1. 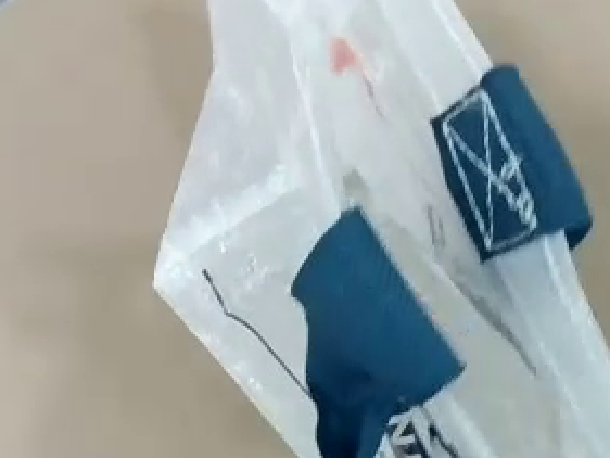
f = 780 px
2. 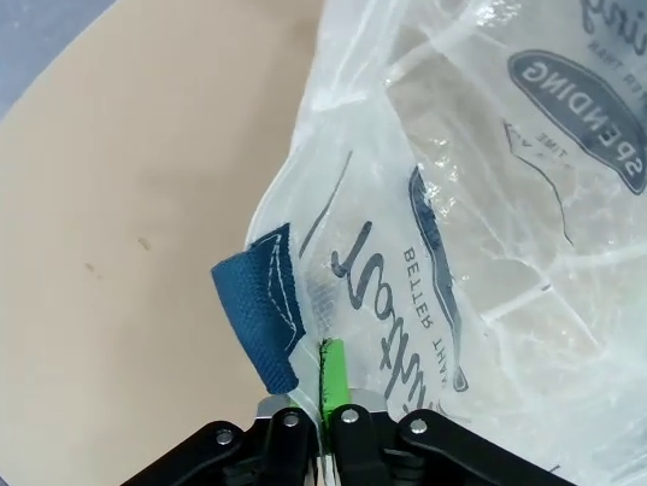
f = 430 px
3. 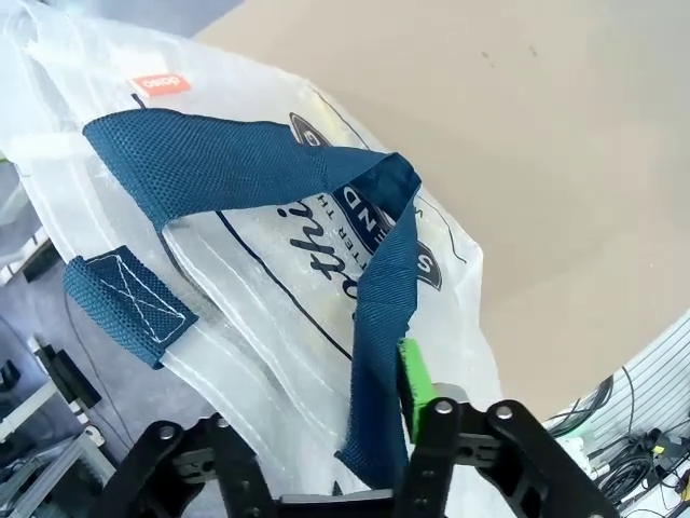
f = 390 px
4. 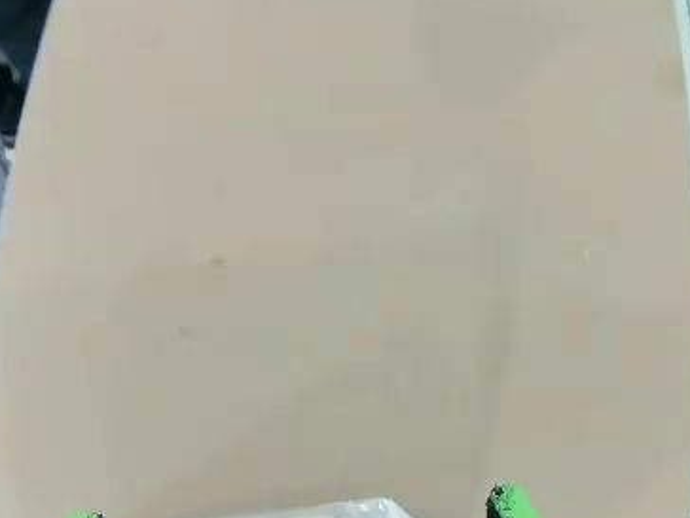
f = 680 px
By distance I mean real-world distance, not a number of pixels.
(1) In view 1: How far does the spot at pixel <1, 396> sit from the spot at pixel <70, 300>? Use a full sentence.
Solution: Between the spot at pixel <70, 300> and the spot at pixel <1, 396>, the distance is 6.8 centimeters.
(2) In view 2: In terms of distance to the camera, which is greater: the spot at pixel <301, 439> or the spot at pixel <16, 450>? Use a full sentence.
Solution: Between the spot at pixel <16, 450> and the spot at pixel <301, 439>, the one that lies farther from the camera is the spot at pixel <16, 450>.
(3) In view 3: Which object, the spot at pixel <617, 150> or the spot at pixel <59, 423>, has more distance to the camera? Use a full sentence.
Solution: Measured from the camera, the farther of the spot at pixel <617, 150> and the spot at pixel <59, 423> is the spot at pixel <59, 423>.
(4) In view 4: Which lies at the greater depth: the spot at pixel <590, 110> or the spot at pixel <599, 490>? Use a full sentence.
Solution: When the spot at pixel <590, 110> and the spot at pixel <599, 490> are compared by camera distance, the farther is the spot at pixel <590, 110>.
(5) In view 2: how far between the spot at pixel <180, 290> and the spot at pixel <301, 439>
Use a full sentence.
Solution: The vector from the spot at pixel <180, 290> to the spot at pixel <301, 439> has a length of 29.3 centimeters.
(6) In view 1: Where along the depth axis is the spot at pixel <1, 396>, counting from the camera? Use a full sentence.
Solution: From where the picture was taken, the spot at pixel <1, 396> is about 41.7 centimeters away.
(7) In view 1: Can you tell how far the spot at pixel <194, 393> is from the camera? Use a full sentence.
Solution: From where the picture was taken, the spot at pixel <194, 393> is about 42.5 centimeters away.
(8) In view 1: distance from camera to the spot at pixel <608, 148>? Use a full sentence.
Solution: The camera is separated from the spot at pixel <608, 148> by 45.5 centimeters.
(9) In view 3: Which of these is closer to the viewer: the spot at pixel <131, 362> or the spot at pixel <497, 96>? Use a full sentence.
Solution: Depth-wise, of the spot at pixel <131, 362> and the spot at pixel <497, 96>, the nearer is the spot at pixel <497, 96>.
